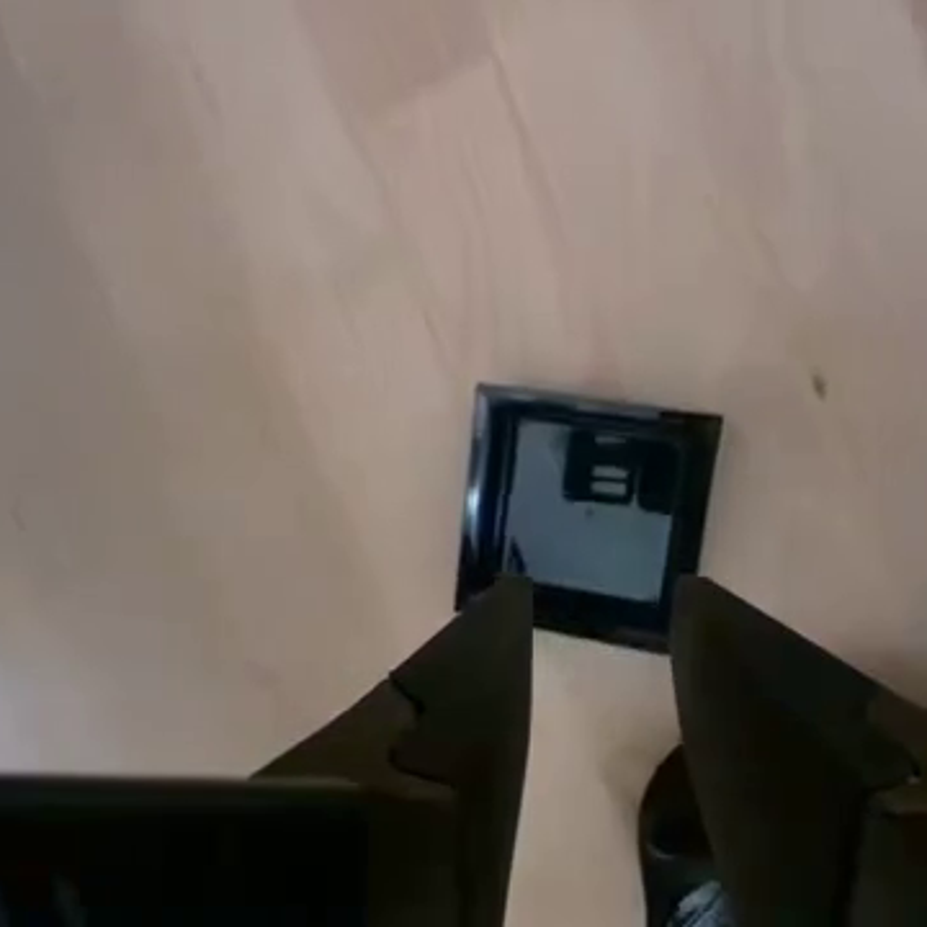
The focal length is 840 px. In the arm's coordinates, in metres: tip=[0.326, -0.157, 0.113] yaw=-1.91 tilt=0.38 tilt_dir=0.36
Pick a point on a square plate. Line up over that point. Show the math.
Square plate: pixel (598, 505)
Going straight down, the gripper lands at: (648, 522)
Error right in the image ≈ -0.013 m
Error up in the image ≈ 0.004 m
Image right, in the arm's axes = (cos(yaw), sin(yaw)) = (cos(-1.91), sin(-1.91)) = (-0.333, -0.943)
Image up, in the arm's axes = (-sin(yaw), cos(yaw)) = (0.943, -0.333)
Move = error right · image right + error up · image up = -0.013 · (-0.333, -0.943) + 0.004 · (0.943, -0.333) = (0.008, 0.011) m
Goal = tip + move = (0.326, -0.157) + (0.008, 0.011) = (0.334, -0.146) m
Length of the move = √(0.008² + 0.011²) = 0.014 m
Already lined up (within 0.02 m)? 0.014 < 0.02, so yes
